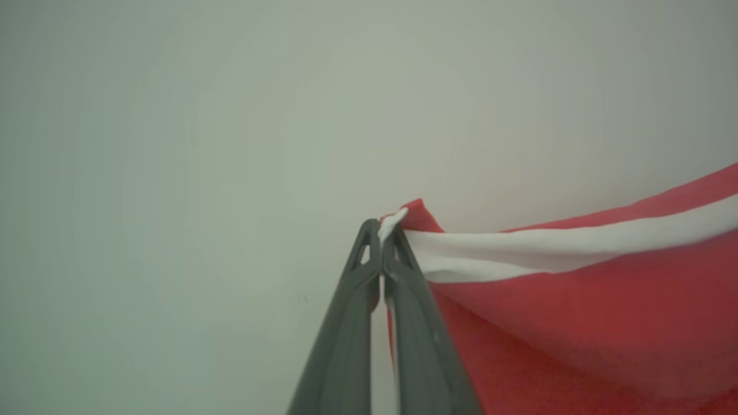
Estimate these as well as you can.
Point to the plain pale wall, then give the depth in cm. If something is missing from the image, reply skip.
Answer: (230, 114), 19.1 cm
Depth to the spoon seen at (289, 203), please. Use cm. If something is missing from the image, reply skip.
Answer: skip
